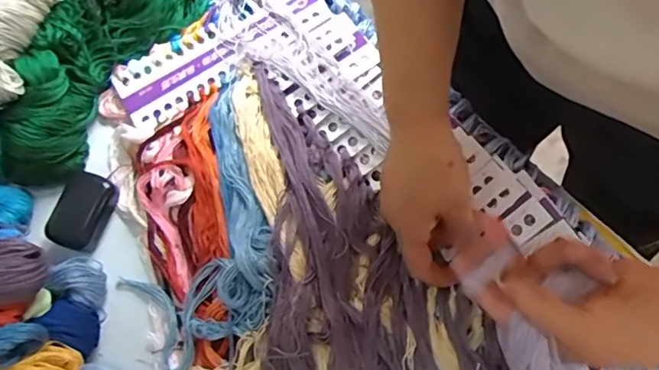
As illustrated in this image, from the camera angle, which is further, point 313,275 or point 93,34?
point 93,34

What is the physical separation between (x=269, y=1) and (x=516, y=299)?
0.420 metres

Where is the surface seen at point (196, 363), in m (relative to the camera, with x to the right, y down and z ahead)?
(-0.125, 0.168, 0.491)

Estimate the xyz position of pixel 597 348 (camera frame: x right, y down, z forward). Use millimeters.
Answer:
(167, 102, 326)

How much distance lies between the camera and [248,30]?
22.99 inches

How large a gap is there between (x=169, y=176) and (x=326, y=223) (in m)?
0.173

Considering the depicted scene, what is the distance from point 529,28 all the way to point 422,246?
0.182 meters

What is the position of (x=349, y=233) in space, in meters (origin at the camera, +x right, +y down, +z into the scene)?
(0.019, 0.044, 0.478)

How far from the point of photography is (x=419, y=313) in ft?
1.503

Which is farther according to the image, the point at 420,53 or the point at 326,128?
the point at 326,128

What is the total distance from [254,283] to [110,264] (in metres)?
0.180

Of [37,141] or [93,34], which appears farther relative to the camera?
[93,34]

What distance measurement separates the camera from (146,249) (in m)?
0.540

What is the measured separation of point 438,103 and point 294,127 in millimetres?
174

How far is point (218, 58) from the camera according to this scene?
57.9 centimetres

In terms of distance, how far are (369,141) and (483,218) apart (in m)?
0.127

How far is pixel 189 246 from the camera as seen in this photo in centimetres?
51.4

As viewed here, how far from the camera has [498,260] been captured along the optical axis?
14.50 inches

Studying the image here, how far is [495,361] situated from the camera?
443 millimetres

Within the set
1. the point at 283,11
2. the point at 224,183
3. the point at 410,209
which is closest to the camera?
the point at 410,209

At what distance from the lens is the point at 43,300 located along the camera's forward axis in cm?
48.0

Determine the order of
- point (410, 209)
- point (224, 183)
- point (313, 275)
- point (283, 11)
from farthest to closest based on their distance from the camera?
point (283, 11) > point (224, 183) > point (313, 275) > point (410, 209)

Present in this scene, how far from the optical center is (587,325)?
1.075 ft
